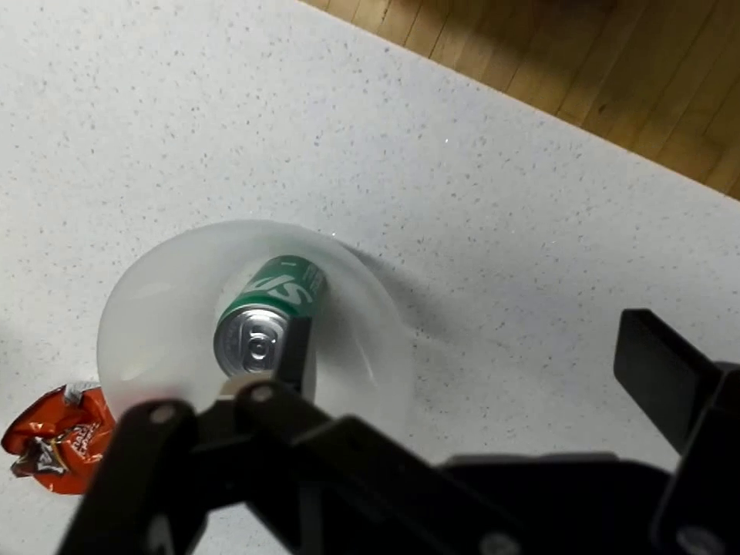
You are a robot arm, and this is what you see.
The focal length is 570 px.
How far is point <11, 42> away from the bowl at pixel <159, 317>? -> 21.3 cm
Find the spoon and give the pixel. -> No spoon in view, so I can't say.
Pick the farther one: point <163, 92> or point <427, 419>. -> Point <427, 419>
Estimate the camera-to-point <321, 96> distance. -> 38.3 cm
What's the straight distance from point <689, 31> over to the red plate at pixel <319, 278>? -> This image doesn't seem to have a red plate in it.
